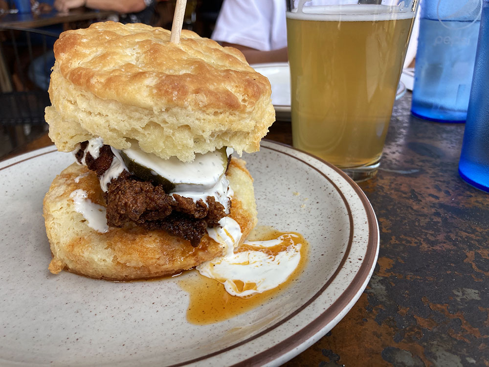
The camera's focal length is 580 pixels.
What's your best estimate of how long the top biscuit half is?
0.093 m.
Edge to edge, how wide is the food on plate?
0.109 m.
